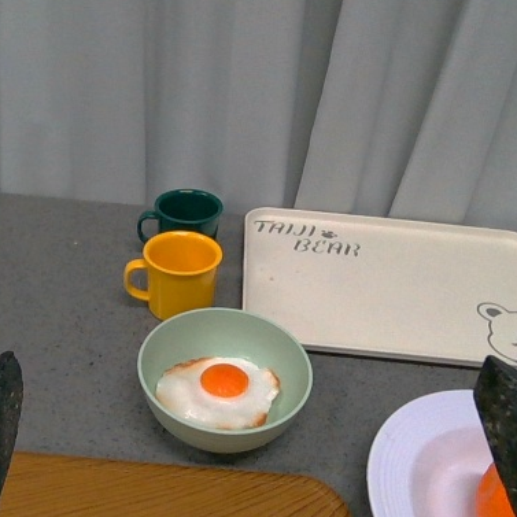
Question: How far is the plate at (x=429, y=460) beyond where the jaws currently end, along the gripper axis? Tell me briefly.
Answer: Close to 0.201 metres.

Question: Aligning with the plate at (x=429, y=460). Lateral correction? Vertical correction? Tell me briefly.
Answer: 0.167 metres to the right and 0.256 metres down, roughly.

